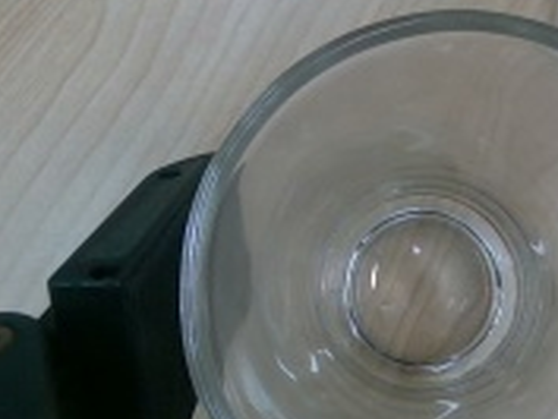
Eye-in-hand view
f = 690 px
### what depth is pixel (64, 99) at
It's roughly 20.8 centimetres from the lens.

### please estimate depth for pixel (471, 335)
Roughly 17.4 centimetres.

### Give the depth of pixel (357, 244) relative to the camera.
Its depth is about 17.5 centimetres.

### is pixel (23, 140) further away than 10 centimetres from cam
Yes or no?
yes

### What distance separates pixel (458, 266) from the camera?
Roughly 17.5 centimetres.

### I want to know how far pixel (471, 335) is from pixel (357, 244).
Around 3.8 centimetres.

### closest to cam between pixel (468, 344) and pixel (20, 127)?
Pixel (468, 344), it seems.

